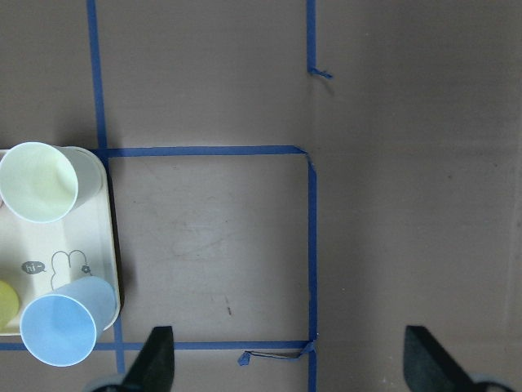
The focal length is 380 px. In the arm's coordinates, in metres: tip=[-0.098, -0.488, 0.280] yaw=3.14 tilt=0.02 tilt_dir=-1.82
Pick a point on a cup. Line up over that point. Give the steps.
Cup: pixel (62, 322)
Going straight down, the gripper lands at: (274, 222)
Offset right in the picture ≈ -0.246 m
Offset up in the picture ≈ -0.106 m
Picture right, in the arm's axes = (cos(yaw), sin(yaw)) = (cos(3.14), sin(3.14)) = (-1.000, 0.002)
Picture up, in the arm's axes = (-sin(yaw), cos(yaw)) = (-0.002, -1.000)
Move = offset right · picture right + offset up · picture up = -0.246 · (-1.000, 0.002) + (-0.106) · (-0.002, -1.000) = (0.246, 0.106) m
Target = tip + move = (-0.098, -0.488) + (0.246, 0.106) = (0.148, -0.382) m
Length of the move = √(0.246² + 0.106²) = 0.268 m
Lined up before moving (within 0.02 m)? 0.268 ≥ 0.02, so no
